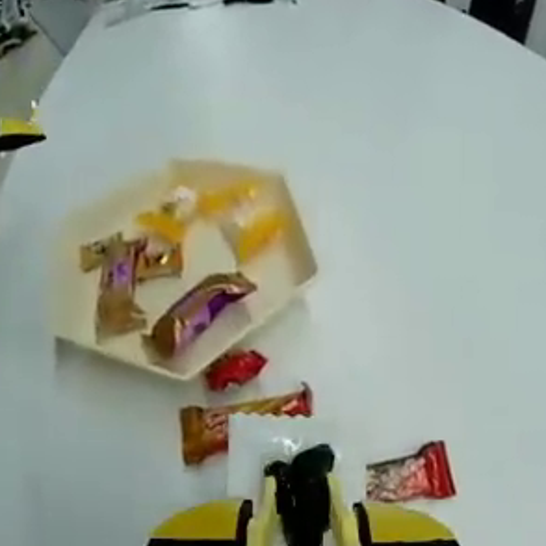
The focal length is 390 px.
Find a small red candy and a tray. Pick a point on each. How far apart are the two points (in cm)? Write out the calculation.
Small red candy: pixel (236, 366), depth ≈ 24.7 cm
Tray: pixel (283, 270), depth ≈ 29.7 cm
Offset in the image plane ≈ 7.4 cm
Depth offset = 29.7 - 24.7 = 5.0 cm
Straight-line distance = √(offset in the image plane² + depth offset²) = √(7.4² + 5.0²) = 8.9 cm
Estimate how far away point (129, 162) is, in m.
0.38
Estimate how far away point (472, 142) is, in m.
0.43
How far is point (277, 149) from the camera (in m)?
0.39
